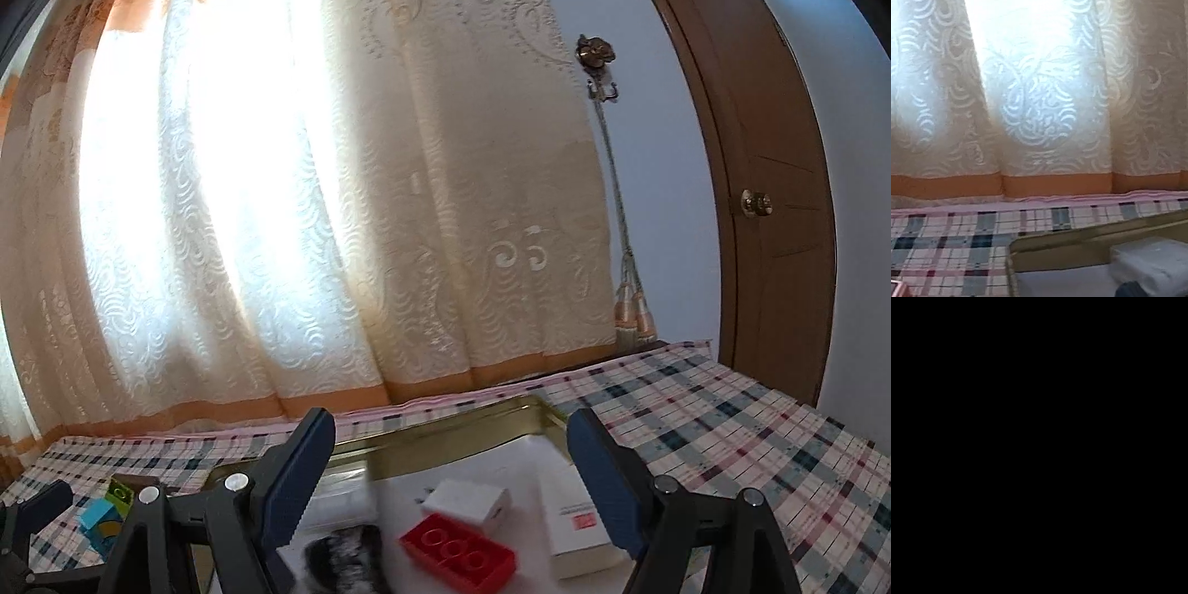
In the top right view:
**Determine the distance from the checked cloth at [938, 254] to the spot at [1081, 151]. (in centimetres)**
I get 20.7 centimetres.

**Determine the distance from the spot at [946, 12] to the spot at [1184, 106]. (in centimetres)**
I get 30.9 centimetres.

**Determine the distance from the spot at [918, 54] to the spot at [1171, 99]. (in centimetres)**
I get 31.0 centimetres.

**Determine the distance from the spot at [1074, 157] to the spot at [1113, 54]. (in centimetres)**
I get 13.7 centimetres.

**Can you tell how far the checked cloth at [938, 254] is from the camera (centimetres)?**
About 28.7 centimetres.

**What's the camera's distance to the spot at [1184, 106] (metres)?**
Around 0.386 metres.

